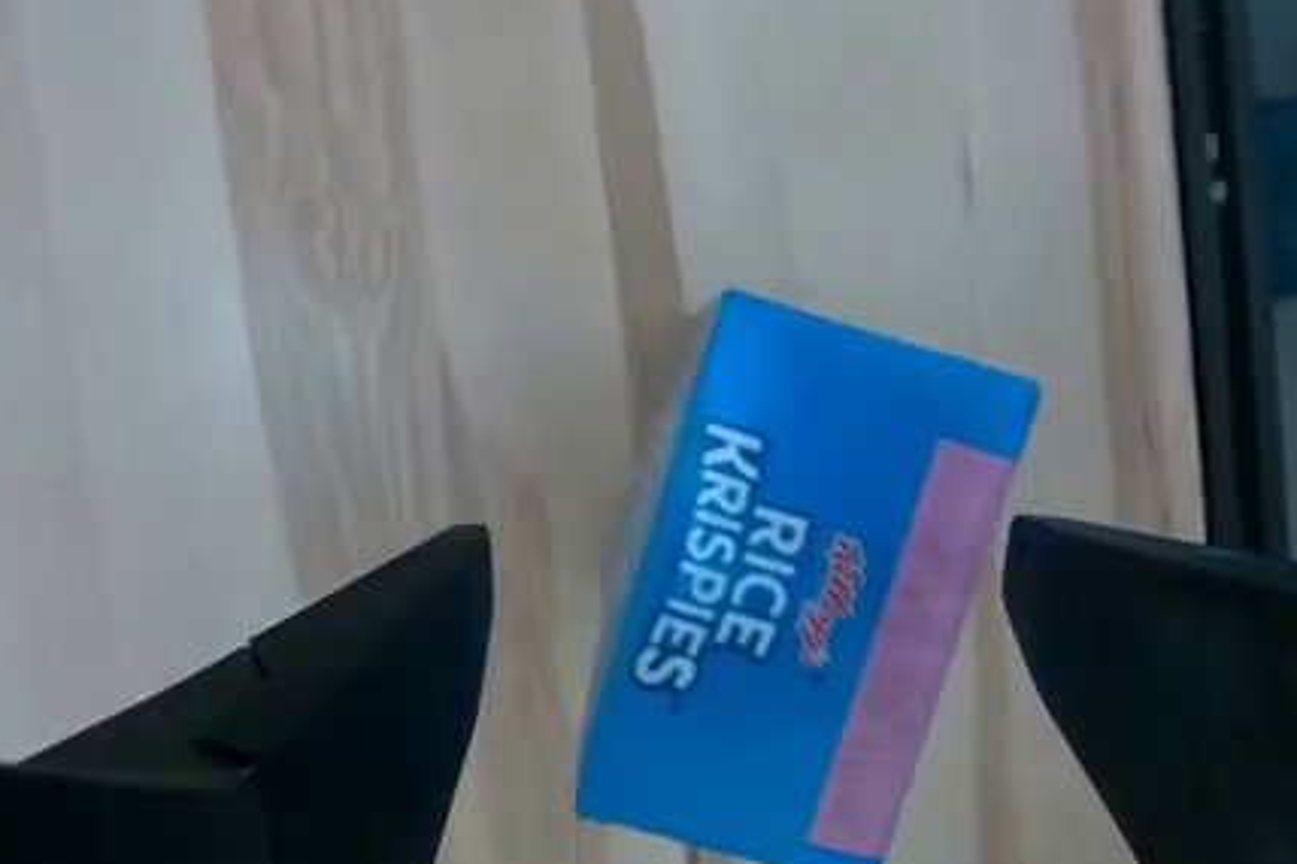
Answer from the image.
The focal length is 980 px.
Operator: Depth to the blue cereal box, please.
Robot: About 13 cm
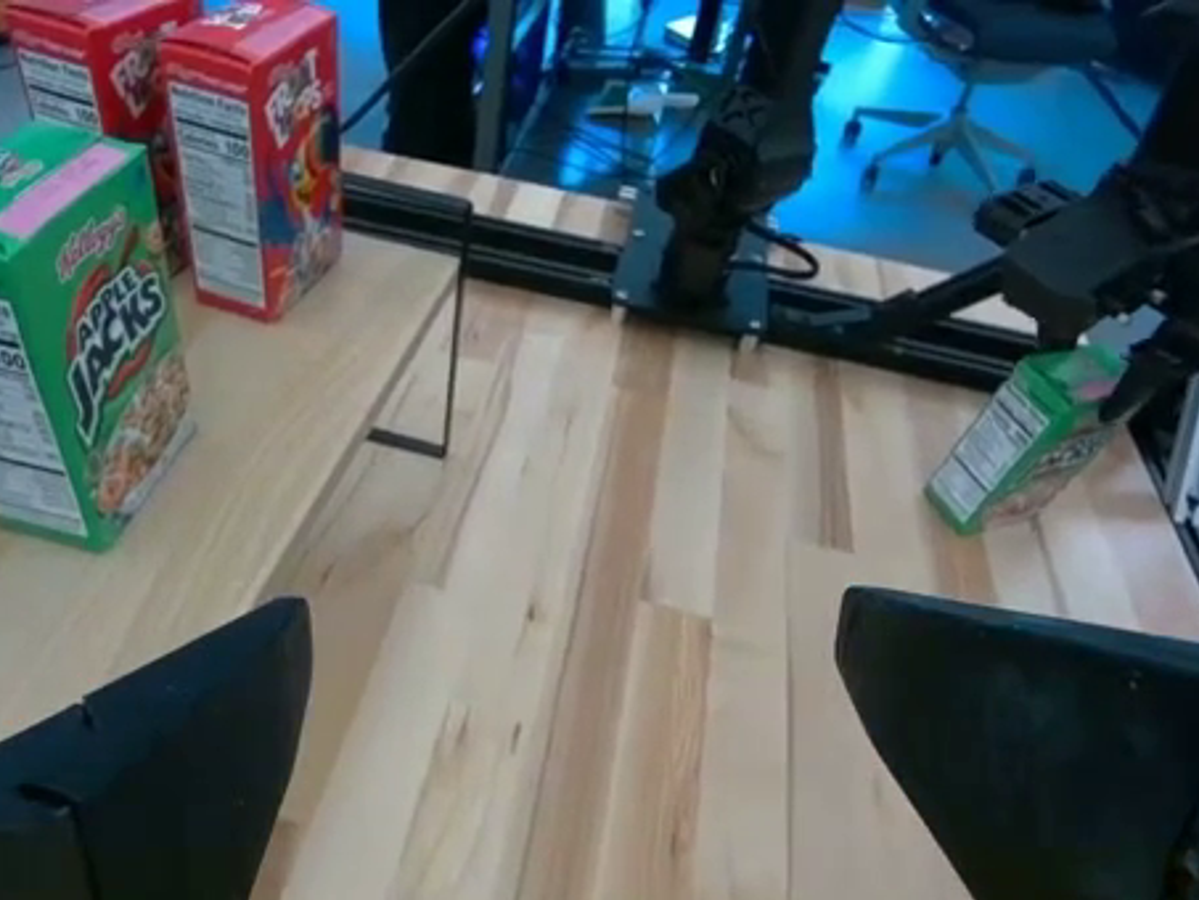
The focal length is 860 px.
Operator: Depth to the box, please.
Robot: About 52 cm
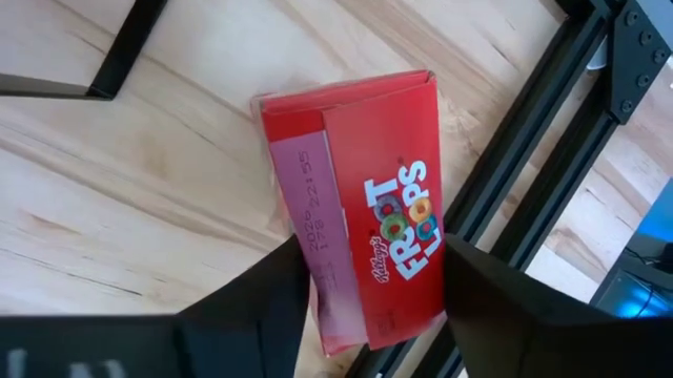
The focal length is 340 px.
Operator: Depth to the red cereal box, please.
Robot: About 8 cm
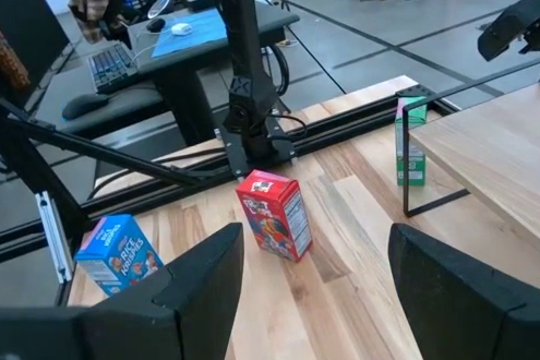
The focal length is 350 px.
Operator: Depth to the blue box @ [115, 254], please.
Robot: About 44 cm
